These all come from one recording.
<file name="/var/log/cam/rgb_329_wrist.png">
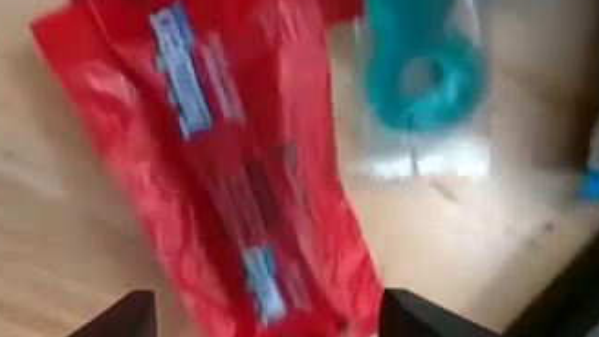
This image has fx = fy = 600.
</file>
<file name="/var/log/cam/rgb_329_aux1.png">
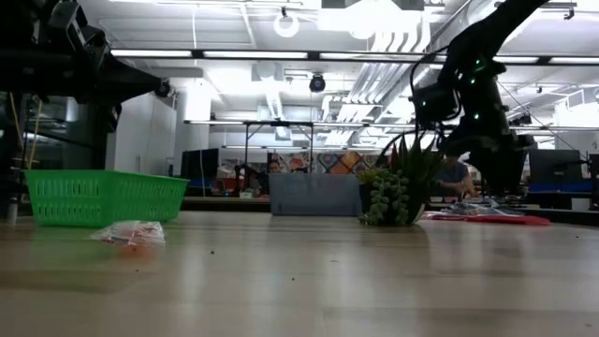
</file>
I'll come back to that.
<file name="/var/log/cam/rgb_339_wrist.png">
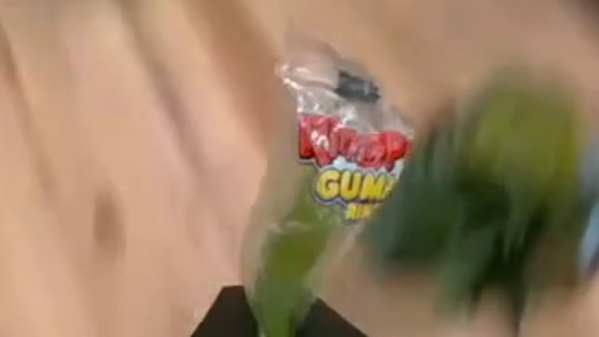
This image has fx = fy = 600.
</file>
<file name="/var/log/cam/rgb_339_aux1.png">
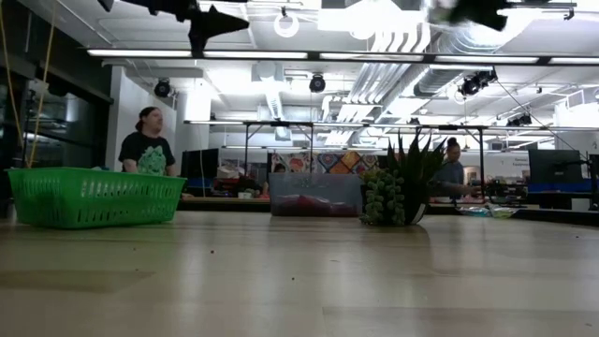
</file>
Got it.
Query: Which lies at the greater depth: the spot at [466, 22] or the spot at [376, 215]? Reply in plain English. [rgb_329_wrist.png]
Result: The spot at [376, 215] is further away.
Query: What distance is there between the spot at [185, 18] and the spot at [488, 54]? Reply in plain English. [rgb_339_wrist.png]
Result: About 0.210 m, straight-line.
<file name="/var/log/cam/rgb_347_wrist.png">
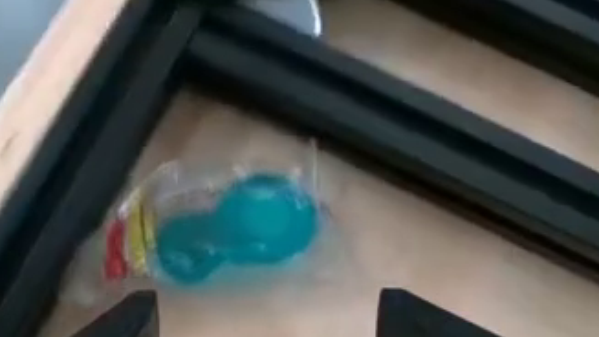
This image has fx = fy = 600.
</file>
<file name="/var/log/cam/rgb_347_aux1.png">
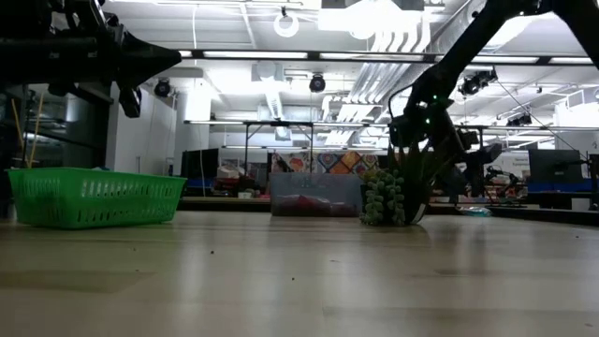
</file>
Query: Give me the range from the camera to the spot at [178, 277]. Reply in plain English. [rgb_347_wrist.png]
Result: 0.146 m or so.
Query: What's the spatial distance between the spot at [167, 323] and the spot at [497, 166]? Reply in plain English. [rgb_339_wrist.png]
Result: Around 0.204 m, point to point.
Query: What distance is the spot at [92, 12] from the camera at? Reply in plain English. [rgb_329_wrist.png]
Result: Roughly 0.113 m from the viewpoint.
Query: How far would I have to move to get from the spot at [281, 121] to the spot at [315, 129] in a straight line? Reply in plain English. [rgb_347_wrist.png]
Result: approx 0.010 m
